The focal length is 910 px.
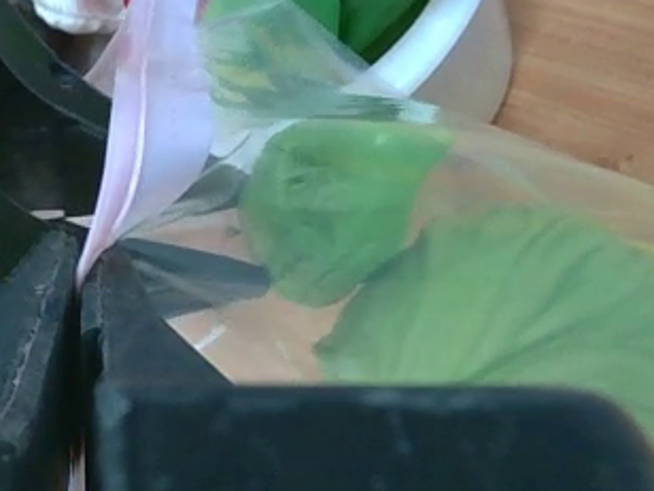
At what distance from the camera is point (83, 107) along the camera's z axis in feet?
0.696

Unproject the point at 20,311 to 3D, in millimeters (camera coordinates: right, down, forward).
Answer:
(-36, 8, 104)

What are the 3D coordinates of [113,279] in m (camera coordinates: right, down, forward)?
(-0.028, 0.005, 0.120)

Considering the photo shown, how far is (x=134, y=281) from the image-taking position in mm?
122

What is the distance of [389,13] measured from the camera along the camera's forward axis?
291 mm

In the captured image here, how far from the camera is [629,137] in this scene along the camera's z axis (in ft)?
1.350

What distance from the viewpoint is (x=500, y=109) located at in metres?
0.429

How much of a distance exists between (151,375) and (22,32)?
133 millimetres

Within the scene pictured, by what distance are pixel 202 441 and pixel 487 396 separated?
0.036ft

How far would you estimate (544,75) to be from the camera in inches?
16.92

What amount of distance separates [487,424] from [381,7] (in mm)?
263

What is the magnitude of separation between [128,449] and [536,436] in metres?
0.015

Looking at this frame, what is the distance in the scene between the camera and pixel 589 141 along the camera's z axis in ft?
1.365

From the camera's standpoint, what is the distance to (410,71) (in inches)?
11.32

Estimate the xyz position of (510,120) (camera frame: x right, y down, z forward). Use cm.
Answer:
(7.9, -5.7, 43.0)

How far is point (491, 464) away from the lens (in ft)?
0.116
